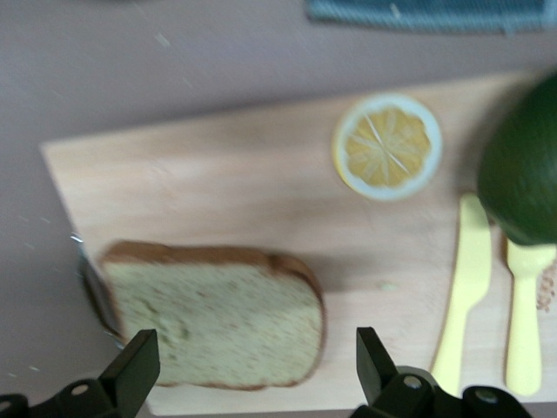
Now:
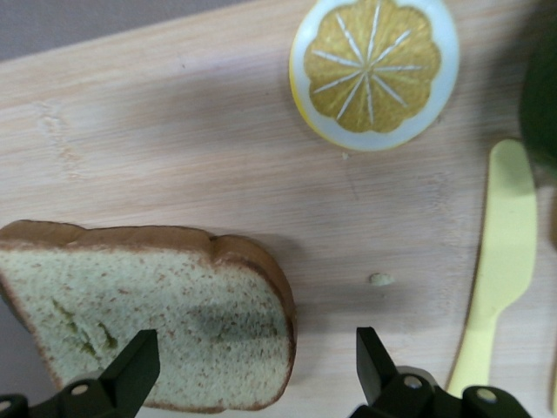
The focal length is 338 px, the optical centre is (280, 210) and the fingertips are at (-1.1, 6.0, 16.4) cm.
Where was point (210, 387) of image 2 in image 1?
[258, 368]
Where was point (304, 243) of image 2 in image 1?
[334, 260]
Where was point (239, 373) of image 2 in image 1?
[282, 356]
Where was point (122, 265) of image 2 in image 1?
[204, 274]
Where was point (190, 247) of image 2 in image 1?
[256, 262]
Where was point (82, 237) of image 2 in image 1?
[174, 254]
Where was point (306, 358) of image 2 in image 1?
[330, 345]
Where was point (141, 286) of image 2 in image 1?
[216, 290]
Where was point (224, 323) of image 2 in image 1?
[275, 318]
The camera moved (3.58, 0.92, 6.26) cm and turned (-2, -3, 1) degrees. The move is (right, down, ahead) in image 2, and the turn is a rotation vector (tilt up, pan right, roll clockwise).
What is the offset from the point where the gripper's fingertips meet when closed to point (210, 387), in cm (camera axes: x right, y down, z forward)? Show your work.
Match in image 1: (258, 368)
Lens distortion: small
Without the rotation = (258, 368) rotated by (2, 3, -1) degrees = (279, 354)
Shift in x = 279 - 210 = 69 px
Pixels from centre = 279 - 280 = -1 px
Depth = (focal length · move right - pixels from centre · move ahead) / shift = (338 · 3.58 - (-1) · 6.26) / 69 = (1210.04 - (-6.26)) / 69 = 1216.3 / 69 = 17.6 cm
Right of the camera = (x - centre x) · depth / focal length = (210 - 280) · 17.6 / 338 = -3.6 cm
Down from the camera = (y - centre y) · depth / focal length = (387 - 210) · 17.6 / 338 = 9.2 cm
Offset = (right, down, depth) - fingertips = (-3.6, 9.2, 17.6) - (-1.1, 6.0, 16.4) = (-2.5, 3.2, 1.2) cm
Between the fingers? no
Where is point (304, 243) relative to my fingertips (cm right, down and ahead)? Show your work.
Match in image 1: (334, 260)
Lens distortion: small
Without the rotation = (334, 260) rotated by (2, 3, -1) degrees = (353, 247)
Shift in x = 353 - 304 = 49 px
Pixels from centre = 353 - 280 = 73 px
Depth = (focal length · move right - pixels from centre · move ahead) / shift = (338 · 3.58 - 73 · 6.26) / 49 = (1210.04 - 456.98) / 49 = 753.06 / 49 = 15.4 cm
Right of the camera = (x - centre x) · depth / focal length = (304 - 280) · 15.4 / 338 = 1.1 cm
Down from the camera = (y - centre y) · depth / focal length = (243 - 210) · 15.4 / 338 = 1.5 cm
Offset = (right, down, depth) - fingertips = (1.1, 1.5, 15.4) - (-1.1, 6.0, 16.4) = (2.2, -4.5, -1.0) cm
Between the fingers? no
